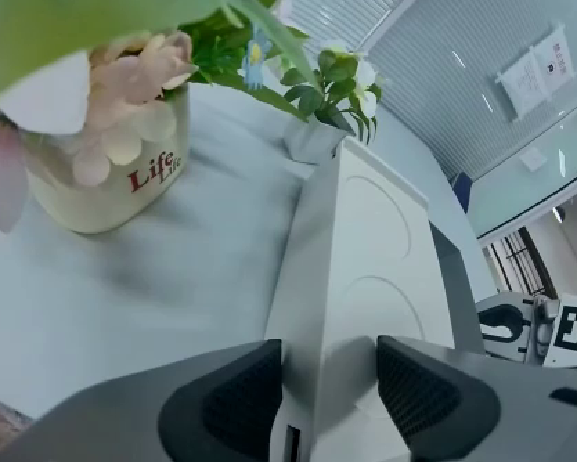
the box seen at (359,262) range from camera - 5 in
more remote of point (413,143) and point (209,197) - point (413,143)
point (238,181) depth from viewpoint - 8 in
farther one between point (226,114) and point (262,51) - point (226,114)
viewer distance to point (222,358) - 3 in
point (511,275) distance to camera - 66 in
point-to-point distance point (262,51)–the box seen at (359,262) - 5 in
